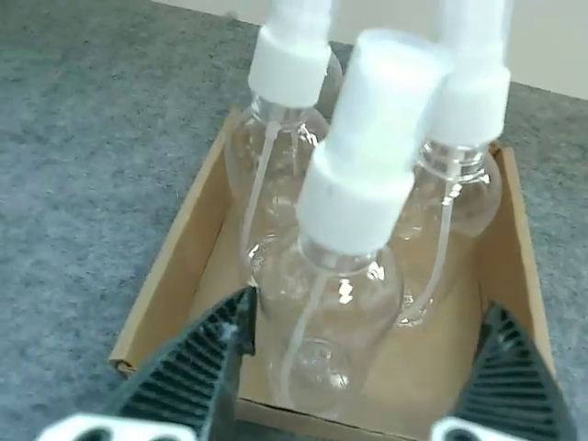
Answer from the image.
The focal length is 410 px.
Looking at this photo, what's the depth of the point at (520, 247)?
around 7.1 inches
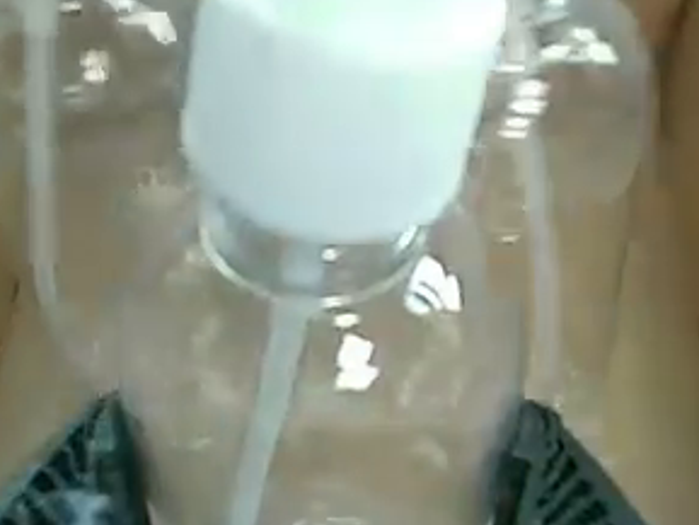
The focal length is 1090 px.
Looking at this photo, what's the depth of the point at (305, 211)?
around 3.2 inches
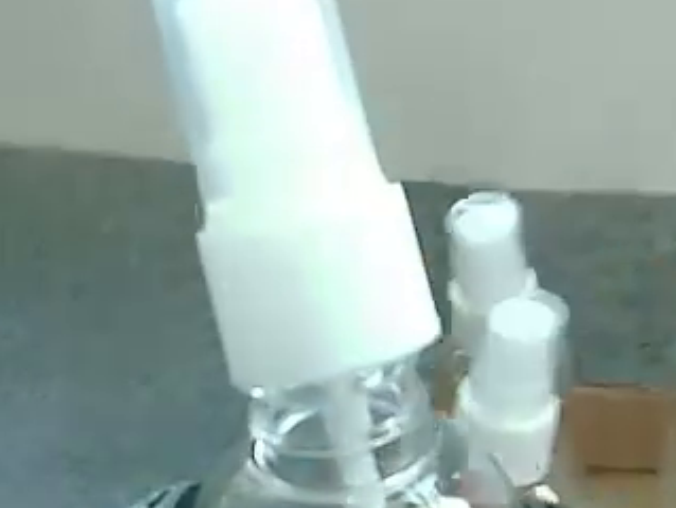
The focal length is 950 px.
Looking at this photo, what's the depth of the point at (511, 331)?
around 7.6 inches
